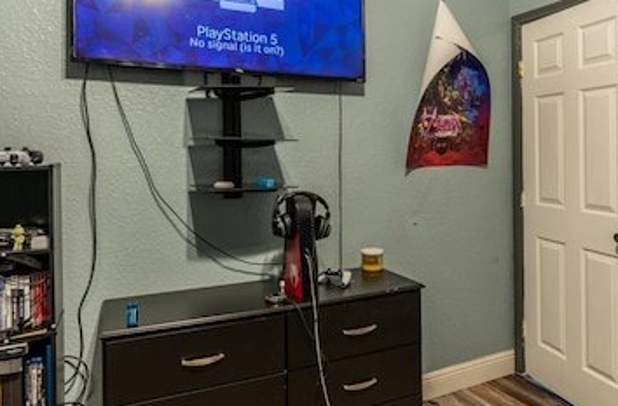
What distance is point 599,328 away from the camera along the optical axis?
95.6 inches

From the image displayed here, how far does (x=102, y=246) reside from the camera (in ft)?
6.86

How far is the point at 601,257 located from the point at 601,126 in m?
0.64

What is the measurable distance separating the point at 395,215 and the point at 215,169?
98 centimetres

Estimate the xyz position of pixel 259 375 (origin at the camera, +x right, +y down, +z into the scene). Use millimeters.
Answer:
(-174, 624, 1927)

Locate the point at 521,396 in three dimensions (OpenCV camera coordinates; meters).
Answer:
(1.18, 1.06, 2.79)

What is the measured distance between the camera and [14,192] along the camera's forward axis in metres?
1.89

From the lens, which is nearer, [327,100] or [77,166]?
[77,166]

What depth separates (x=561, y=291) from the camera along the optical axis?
2.65 metres

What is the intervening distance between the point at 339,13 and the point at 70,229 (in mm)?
1502

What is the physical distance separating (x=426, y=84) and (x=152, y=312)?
1.72 metres

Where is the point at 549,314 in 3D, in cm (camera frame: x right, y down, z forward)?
(135, 61, 276)

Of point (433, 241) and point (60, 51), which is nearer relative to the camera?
point (60, 51)

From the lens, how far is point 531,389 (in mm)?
2862

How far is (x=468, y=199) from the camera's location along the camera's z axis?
2799 millimetres

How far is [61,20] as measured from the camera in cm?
194

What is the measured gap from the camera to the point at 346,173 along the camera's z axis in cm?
248

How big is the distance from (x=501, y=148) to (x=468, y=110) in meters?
0.35

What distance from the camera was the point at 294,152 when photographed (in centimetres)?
236

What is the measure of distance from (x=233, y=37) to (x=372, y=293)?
1.24m
